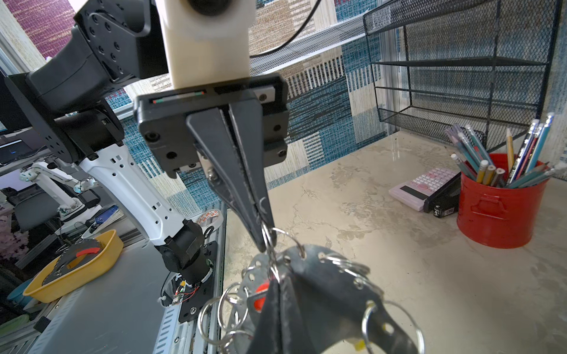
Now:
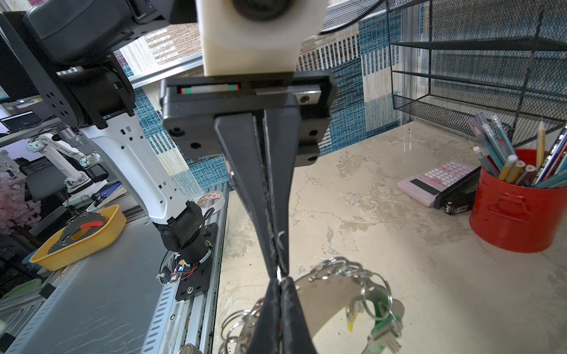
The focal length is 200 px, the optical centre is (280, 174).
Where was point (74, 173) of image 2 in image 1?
[68, 200]
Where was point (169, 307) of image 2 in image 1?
[172, 330]
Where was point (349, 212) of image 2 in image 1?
[345, 222]
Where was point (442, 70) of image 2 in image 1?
[420, 84]
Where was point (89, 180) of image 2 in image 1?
[82, 206]
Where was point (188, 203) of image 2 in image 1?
[185, 221]
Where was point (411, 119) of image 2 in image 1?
[397, 130]
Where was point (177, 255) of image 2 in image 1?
[178, 276]
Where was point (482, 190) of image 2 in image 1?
[464, 193]
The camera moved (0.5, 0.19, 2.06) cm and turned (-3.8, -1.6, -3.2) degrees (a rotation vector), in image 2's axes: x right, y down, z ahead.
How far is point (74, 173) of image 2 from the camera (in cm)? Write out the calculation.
Same point in image 1: (68, 200)
Lens distortion: small
Without the rotation = (68, 200) rotated by (3.8, 1.6, 3.2) degrees = (80, 175)
Disparity in x = 80 - 74 = 6 px, too small to triangulate
Estimated depth: about 105.6 cm
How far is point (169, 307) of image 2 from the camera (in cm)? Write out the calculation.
Same point in image 1: (172, 330)
Lens distortion: small, but non-square pixels can throw off triangulation
Estimated depth: about 41.4 cm
